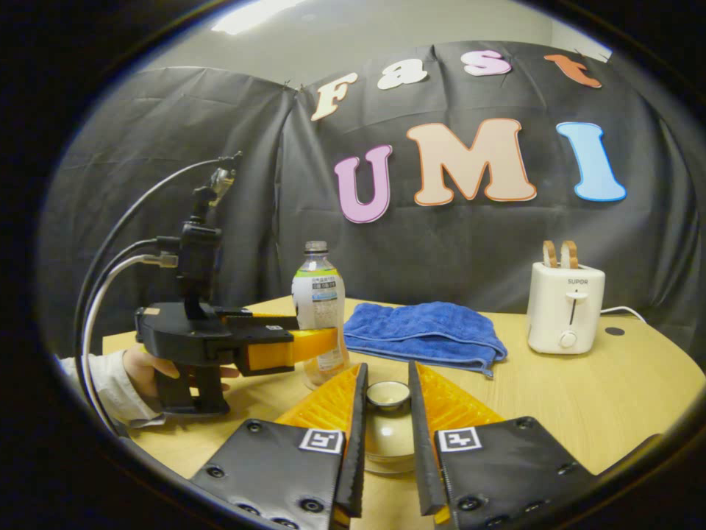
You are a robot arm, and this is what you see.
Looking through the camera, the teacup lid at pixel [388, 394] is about 113 mm away.
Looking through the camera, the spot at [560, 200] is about 439 mm away.
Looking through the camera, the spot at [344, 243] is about 969 mm away.
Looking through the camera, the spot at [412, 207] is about 760 mm away.
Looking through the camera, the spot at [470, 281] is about 655 mm away.
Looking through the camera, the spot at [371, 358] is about 380 mm away.
